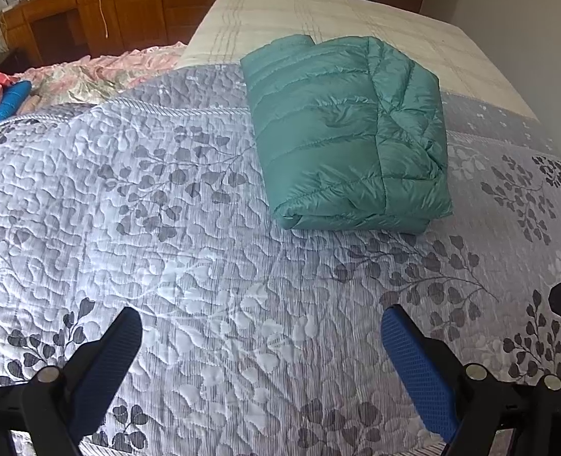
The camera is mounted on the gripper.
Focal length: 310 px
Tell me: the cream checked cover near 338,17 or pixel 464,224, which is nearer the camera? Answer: Pixel 464,224
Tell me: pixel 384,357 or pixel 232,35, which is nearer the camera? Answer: Pixel 384,357
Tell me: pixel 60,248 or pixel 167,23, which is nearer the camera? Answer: Pixel 60,248
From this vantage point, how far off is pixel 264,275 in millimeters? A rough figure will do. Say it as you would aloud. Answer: Three hundred twenty millimetres
